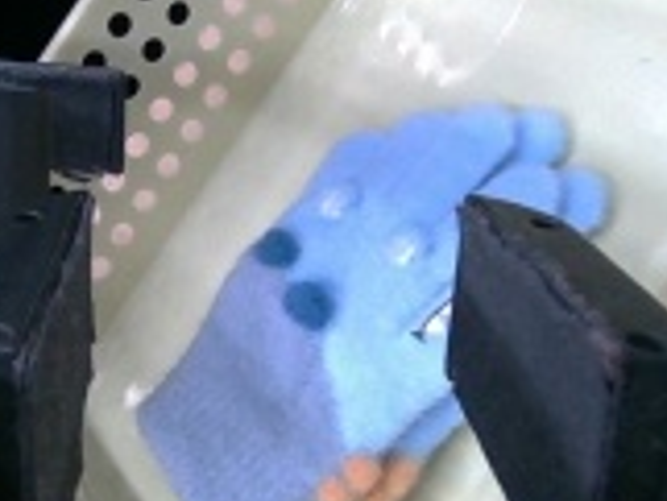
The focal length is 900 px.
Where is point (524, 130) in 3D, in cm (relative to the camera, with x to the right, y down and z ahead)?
(5.0, -3.3, 25.2)

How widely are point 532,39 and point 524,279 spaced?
201 millimetres

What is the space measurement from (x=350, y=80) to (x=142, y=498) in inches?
6.18

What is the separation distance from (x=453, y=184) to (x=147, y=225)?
128mm

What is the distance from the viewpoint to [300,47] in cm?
33.2

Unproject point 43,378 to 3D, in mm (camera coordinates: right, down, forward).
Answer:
(-25, 11, 74)

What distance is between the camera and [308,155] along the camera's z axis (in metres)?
0.312

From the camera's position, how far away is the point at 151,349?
0.319 metres

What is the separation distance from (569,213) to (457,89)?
0.067m

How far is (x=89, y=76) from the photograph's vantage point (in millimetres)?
190

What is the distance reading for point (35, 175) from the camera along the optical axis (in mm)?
152

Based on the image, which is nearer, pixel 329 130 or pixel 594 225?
pixel 594 225

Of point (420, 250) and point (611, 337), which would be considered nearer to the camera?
point (611, 337)

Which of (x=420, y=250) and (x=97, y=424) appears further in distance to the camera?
(x=97, y=424)

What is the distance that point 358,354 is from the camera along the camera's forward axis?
0.771 feet

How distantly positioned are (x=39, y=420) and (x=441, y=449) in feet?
0.585

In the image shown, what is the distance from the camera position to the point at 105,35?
11.12 inches

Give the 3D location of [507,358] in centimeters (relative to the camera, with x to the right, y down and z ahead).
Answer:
(1.7, 1.1, 9.4)

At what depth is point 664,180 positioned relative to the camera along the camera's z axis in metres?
0.237

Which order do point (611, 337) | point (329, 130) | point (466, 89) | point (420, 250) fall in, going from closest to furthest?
point (611, 337), point (420, 250), point (466, 89), point (329, 130)

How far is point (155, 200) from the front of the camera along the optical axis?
325mm

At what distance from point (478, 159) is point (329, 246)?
1.81 inches

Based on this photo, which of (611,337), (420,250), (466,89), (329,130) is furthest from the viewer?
(329,130)
